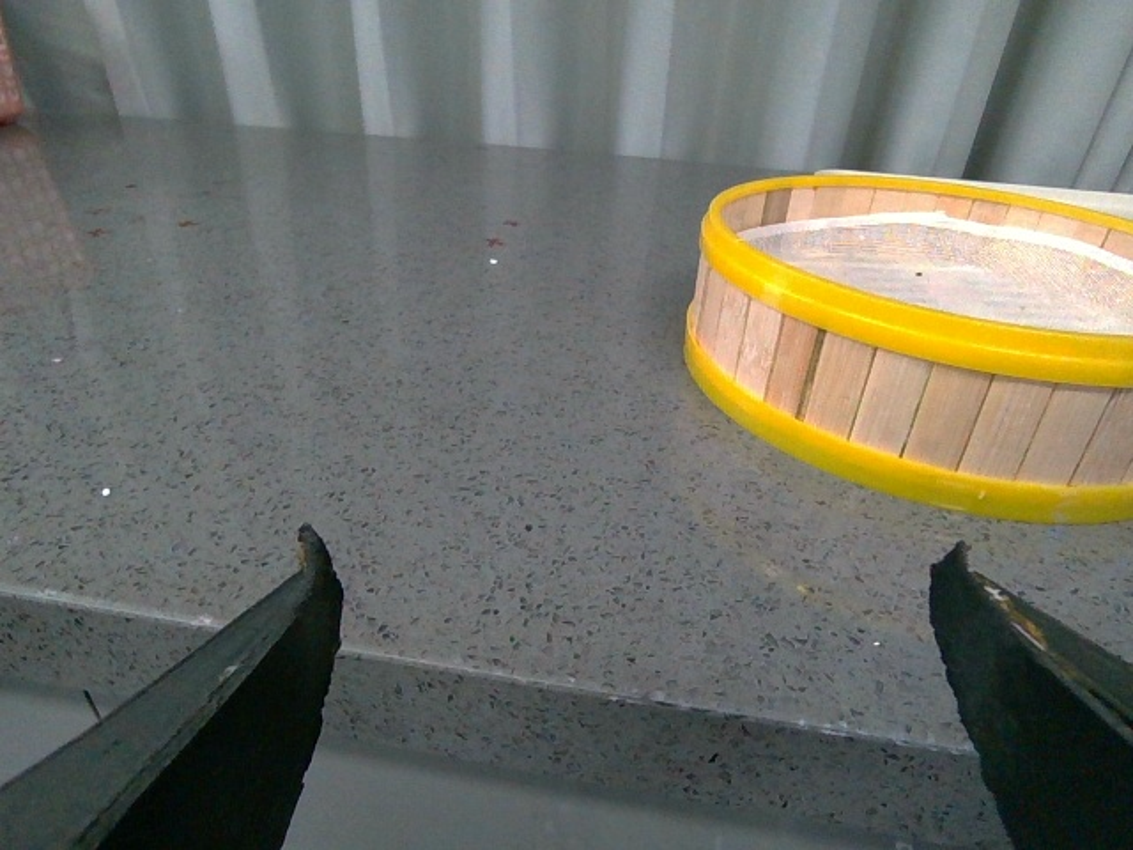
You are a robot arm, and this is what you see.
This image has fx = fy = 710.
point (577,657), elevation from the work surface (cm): 0.0
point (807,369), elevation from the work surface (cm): 3.5
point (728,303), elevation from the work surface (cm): 4.4
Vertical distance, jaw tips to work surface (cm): 7.1
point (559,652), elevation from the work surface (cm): 0.0
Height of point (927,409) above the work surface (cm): 3.4
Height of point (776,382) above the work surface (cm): 2.5
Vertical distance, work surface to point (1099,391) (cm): 4.9
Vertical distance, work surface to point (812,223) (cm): 4.2
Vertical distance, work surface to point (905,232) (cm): 4.0
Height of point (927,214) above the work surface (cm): 5.0
